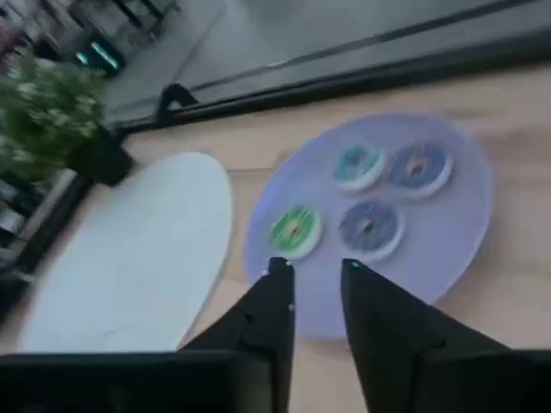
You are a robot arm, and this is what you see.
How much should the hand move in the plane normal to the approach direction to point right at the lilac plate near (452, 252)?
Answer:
Move 9.8 centimeters right and 5.1 centimeters down.
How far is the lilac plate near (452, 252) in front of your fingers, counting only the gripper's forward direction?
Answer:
Looks like 11.3 centimeters.
